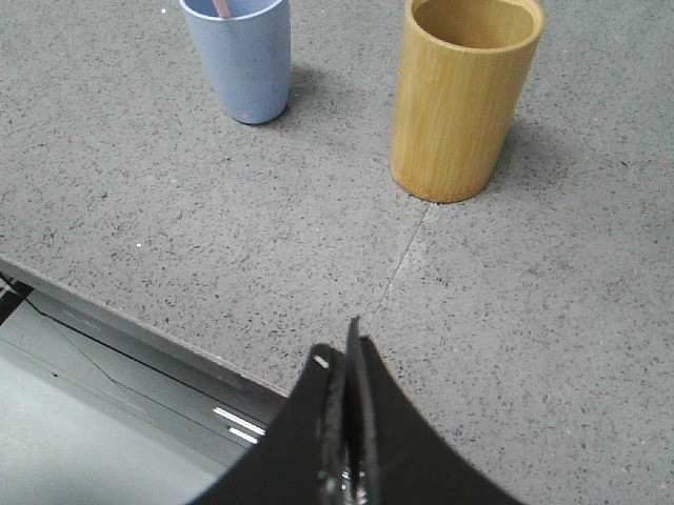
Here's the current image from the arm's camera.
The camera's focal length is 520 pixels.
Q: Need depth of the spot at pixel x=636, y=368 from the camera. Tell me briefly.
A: Looks like 31.5 cm.
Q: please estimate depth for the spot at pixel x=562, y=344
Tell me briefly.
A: 32.5 cm, roughly.
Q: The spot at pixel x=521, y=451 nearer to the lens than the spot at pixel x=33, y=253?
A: yes
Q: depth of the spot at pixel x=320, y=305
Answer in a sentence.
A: That's 34.5 cm.
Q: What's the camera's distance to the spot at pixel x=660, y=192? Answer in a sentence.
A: The depth is 39.5 cm.
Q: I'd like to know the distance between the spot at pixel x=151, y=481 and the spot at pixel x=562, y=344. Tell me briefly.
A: approx 97.5 cm
